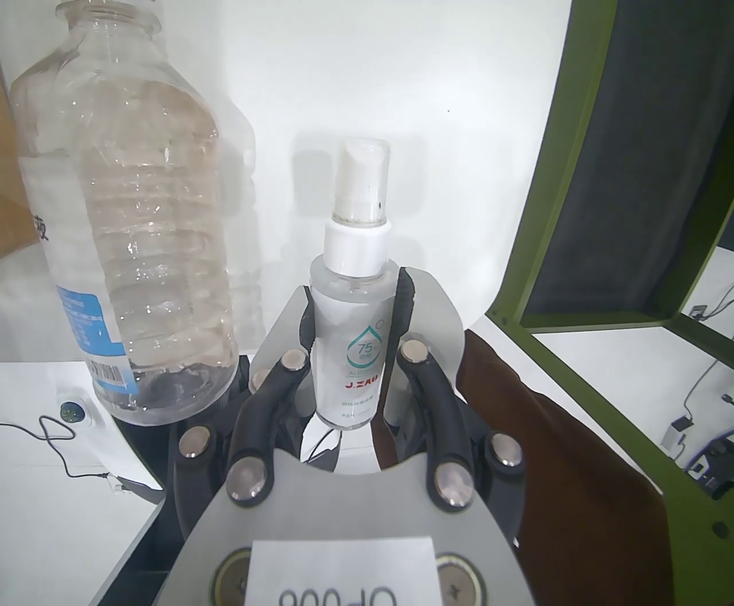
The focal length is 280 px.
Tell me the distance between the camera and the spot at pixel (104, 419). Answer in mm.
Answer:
549mm
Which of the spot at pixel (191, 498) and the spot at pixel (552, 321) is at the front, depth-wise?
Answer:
the spot at pixel (191, 498)
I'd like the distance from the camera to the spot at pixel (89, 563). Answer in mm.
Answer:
1432mm
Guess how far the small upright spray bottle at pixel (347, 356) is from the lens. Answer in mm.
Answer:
118mm
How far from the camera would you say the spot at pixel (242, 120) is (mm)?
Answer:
125mm
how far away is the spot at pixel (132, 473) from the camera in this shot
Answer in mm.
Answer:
640mm
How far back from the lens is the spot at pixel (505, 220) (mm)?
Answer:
164mm
